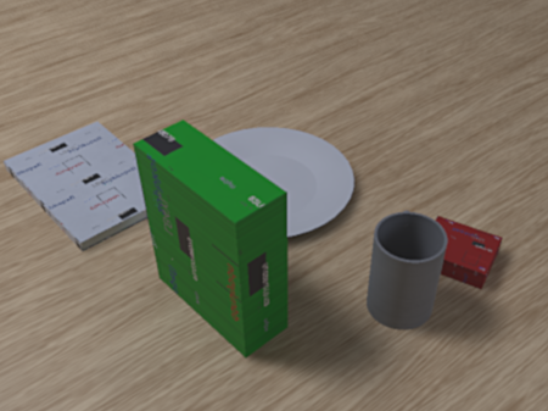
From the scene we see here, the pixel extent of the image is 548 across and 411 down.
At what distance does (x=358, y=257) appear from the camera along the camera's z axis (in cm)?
87.3

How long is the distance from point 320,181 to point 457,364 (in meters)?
0.342

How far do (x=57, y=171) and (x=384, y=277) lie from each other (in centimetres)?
50.7

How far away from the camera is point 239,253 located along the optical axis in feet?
2.134

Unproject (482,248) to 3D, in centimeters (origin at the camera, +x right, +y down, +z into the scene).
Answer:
(26.0, 5.3, 84.2)

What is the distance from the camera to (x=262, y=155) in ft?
3.379

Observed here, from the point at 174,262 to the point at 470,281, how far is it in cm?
35.7

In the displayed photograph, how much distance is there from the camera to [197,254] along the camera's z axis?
723 millimetres

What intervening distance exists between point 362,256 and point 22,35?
826 mm

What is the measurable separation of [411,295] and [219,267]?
0.701 feet

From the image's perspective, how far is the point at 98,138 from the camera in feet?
3.435

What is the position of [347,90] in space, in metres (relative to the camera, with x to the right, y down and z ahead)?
(0.125, -0.194, 1.167)

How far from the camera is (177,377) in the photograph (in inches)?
29.27

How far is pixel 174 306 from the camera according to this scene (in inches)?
32.22

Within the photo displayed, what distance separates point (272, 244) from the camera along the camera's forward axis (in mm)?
682

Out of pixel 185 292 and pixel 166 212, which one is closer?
pixel 166 212

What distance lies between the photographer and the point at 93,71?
1223 mm

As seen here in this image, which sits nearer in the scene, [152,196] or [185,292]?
[152,196]

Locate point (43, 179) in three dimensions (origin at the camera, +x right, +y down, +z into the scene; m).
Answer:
(-0.321, -0.035, 0.975)

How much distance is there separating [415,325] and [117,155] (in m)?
0.501
